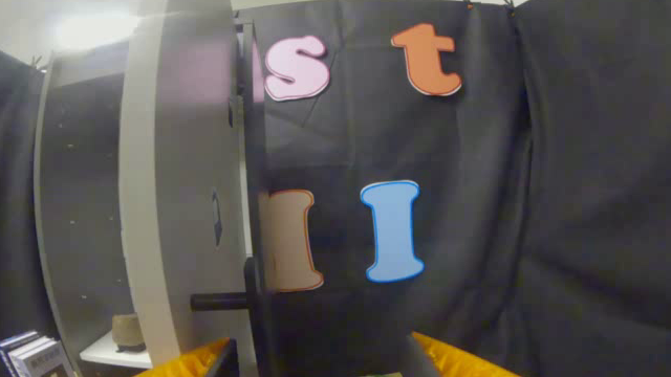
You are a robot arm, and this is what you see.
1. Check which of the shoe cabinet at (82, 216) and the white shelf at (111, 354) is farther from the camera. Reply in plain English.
The shoe cabinet, I'd say.
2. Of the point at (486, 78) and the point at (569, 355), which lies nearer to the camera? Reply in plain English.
Pretty sure it's the point at (569, 355).
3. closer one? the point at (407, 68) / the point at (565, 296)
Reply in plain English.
The point at (565, 296), by the look of it.
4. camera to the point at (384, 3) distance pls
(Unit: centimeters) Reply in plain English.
105.7 cm or so.
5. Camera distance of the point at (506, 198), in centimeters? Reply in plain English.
Roughly 111.4 cm.
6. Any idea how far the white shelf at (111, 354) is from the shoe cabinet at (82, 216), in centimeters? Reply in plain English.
About 32.8 cm, straight-line.
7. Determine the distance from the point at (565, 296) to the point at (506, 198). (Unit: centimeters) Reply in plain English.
It's about 44.7 cm.
